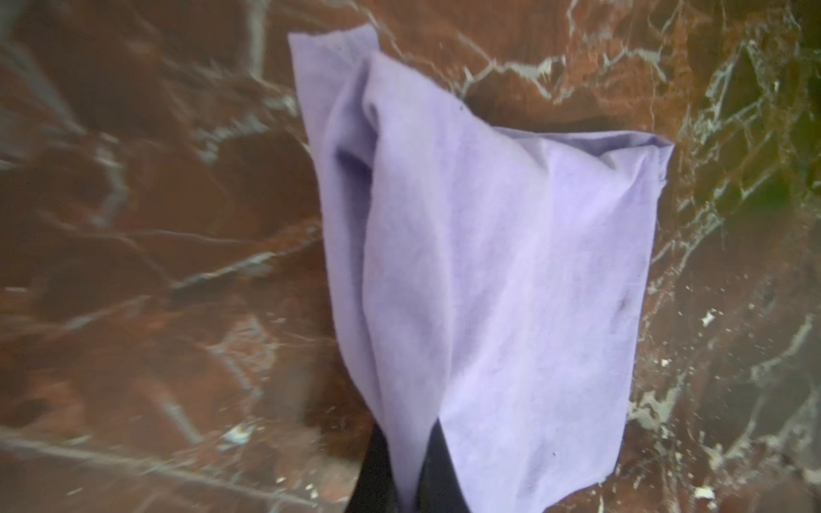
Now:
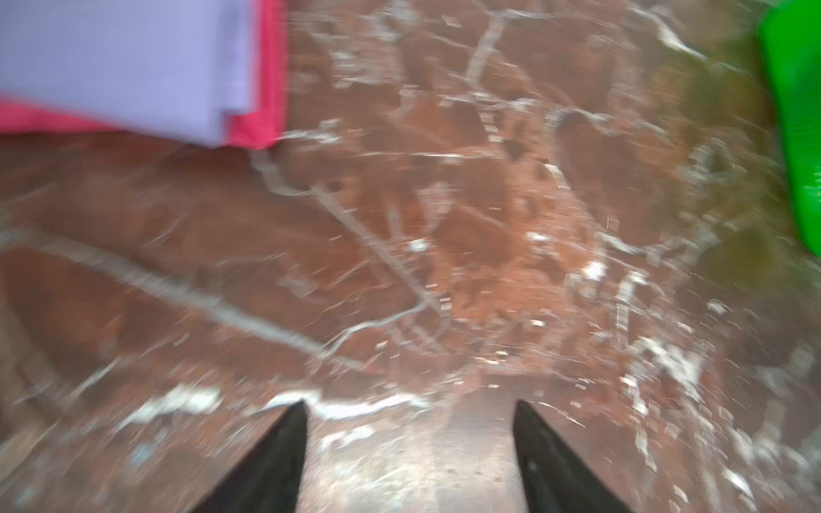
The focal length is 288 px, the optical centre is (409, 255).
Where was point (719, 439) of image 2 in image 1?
[690, 460]
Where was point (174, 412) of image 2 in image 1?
out of view
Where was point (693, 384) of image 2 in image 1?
[665, 423]
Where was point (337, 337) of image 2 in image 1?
out of view
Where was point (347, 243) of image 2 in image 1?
[97, 489]
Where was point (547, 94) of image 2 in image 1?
[427, 47]
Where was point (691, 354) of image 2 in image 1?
[667, 392]
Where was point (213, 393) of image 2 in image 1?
out of view
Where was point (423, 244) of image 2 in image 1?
[243, 428]
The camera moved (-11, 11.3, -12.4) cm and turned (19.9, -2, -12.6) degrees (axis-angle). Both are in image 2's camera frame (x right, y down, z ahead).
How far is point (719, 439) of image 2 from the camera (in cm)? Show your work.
Match in image 1: (690, 460)
Lens distortion: small, but non-square pixels can throw off triangulation
Depth ~ 28.2 cm
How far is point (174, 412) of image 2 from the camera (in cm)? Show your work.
Match in image 1: out of view, so can't triangulate
Depth ~ 18.3 cm
